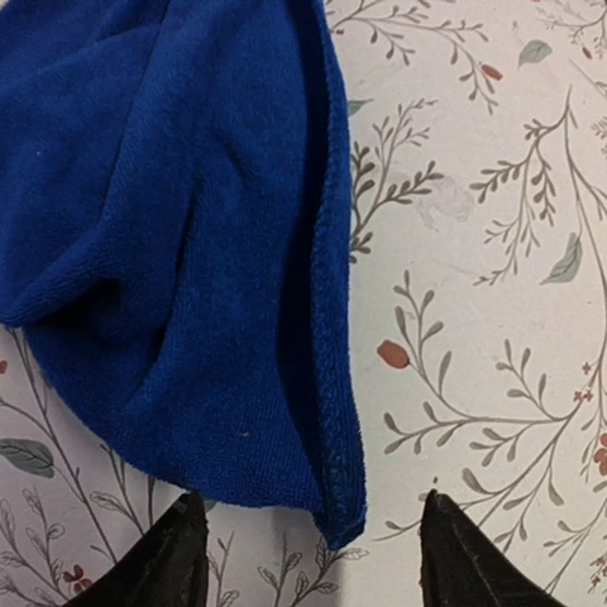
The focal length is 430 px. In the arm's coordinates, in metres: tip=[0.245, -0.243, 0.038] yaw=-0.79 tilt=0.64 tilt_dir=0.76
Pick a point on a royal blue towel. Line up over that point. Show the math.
Royal blue towel: at (133, 190)
Going straight down, the gripper lands at: (313, 488)
Gap right in the picture ≈ -0.052 m
Gap up in the picture ≈ 0.085 m
Picture right, in the arm's axes = (cos(yaw), sin(yaw)) = (cos(-0.79), sin(-0.79)) = (0.704, -0.710)
Picture up, in the arm's axes = (-sin(yaw), cos(yaw)) = (0.710, 0.704)
Move = gap right × picture right + gap up × picture up = -0.052 × (0.704, -0.710) + 0.085 × (0.710, 0.704) = (0.024, 0.097) m
New position = tip + move = (0.245, -0.243) + (0.024, 0.097) = (0.269, -0.146) m
Distance to move = √(0.024² + 0.097²) = 0.100 m
Lined up before the move (within 0.02 m)? 0.100 ≥ 0.02, so no
